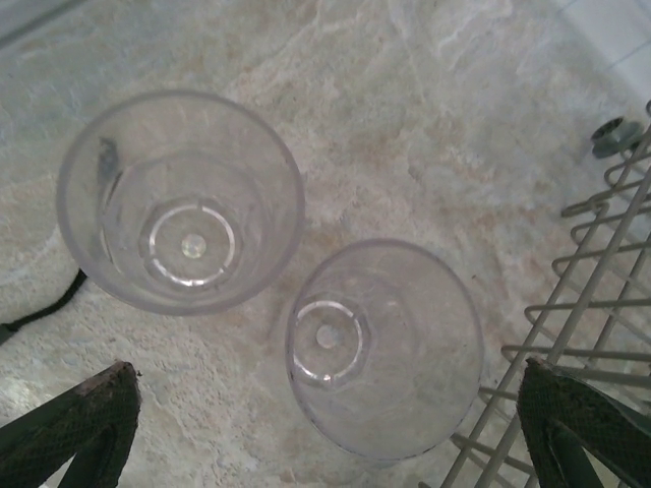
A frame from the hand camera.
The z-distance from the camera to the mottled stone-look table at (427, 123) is 29.2 centimeters.
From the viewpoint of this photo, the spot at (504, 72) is 32.6 centimeters away.
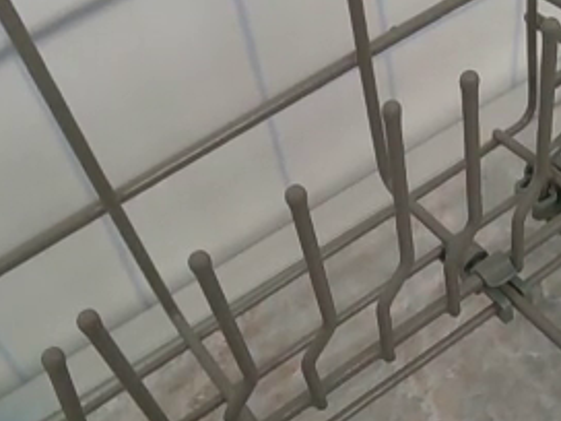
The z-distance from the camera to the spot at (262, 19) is 31.2 centimeters.
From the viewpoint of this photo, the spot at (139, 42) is 29.1 centimeters away.
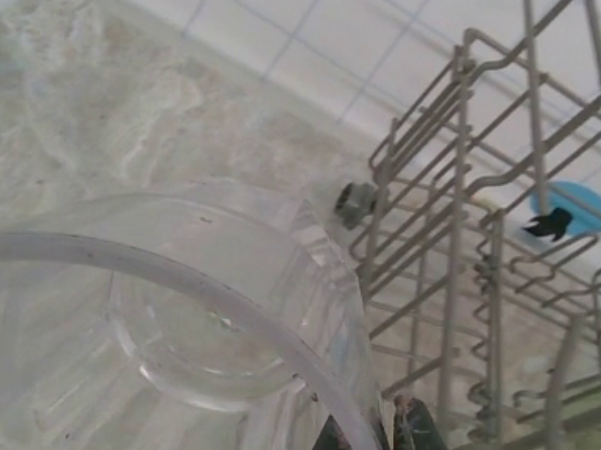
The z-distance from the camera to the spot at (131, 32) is 47.2 centimeters.
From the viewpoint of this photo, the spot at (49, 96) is 40.8 centimeters away.
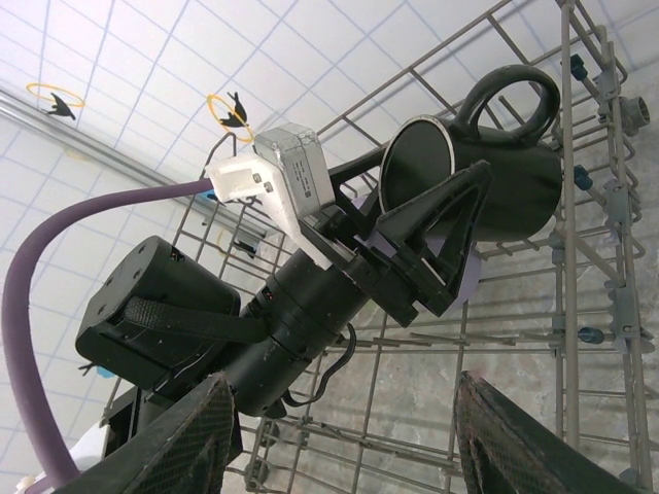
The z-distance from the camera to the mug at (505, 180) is 24.6 centimeters.
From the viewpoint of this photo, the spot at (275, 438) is 56.0 centimeters away.
